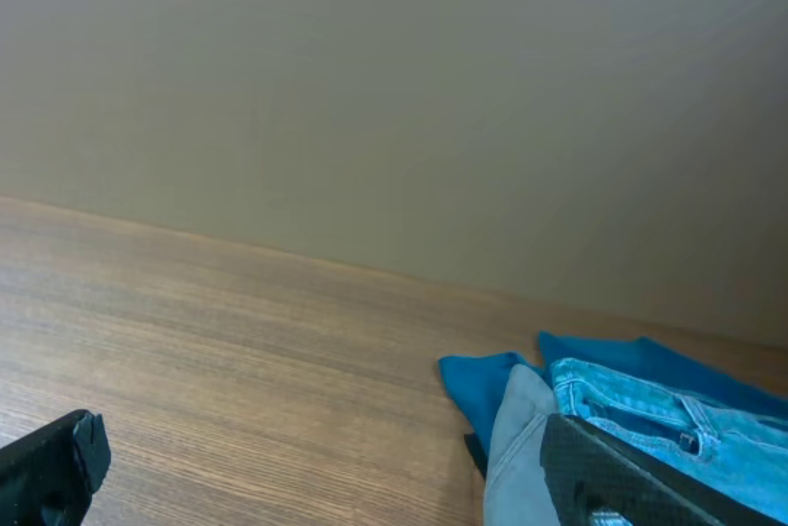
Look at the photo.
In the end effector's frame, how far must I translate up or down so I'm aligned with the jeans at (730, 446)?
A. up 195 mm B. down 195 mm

B

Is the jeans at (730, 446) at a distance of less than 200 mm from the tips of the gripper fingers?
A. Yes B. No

B

